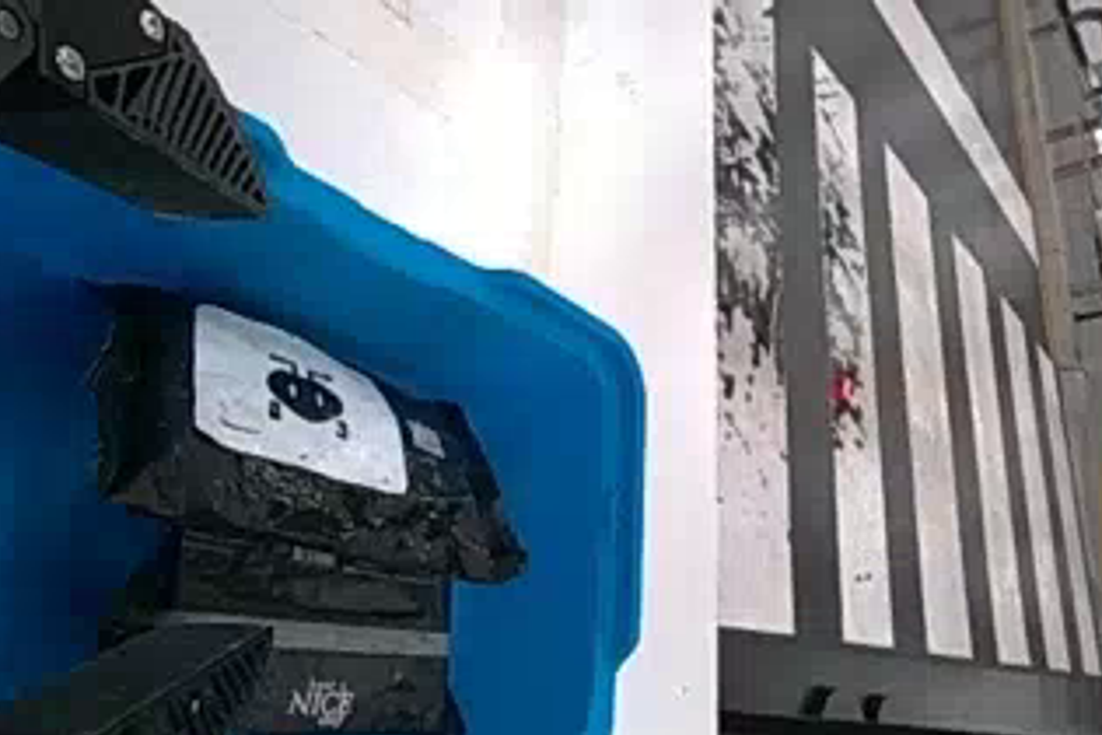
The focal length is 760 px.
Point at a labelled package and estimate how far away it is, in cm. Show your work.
Pixel: (299, 421)
Edge pixels: (91, 385), (498, 501)
Span in pixels = √((498 − 91)² + (501 − 385)²) = 423 px
Physical span ≈ 12.9 cm
Distance = focal length × physical span / span in pixels = 760 × 12.9 / 423 = 23.2 cm
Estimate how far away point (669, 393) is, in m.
0.456
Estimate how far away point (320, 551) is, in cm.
23.4
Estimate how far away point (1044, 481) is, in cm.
465.4
